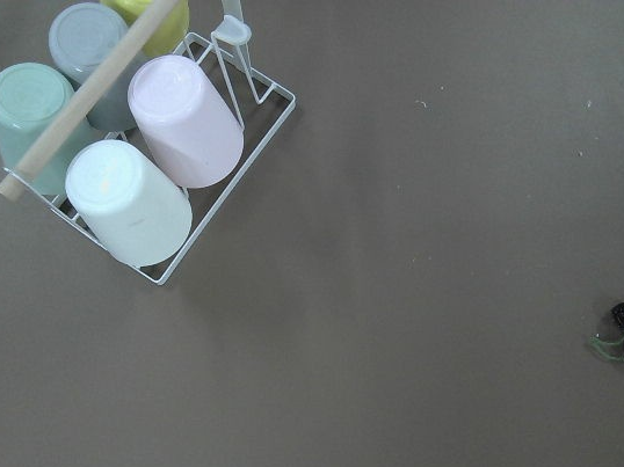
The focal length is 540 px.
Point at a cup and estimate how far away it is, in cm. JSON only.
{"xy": [130, 205], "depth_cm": 36.2}
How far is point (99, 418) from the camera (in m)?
0.483
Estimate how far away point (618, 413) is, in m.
0.477
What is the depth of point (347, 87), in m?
0.540
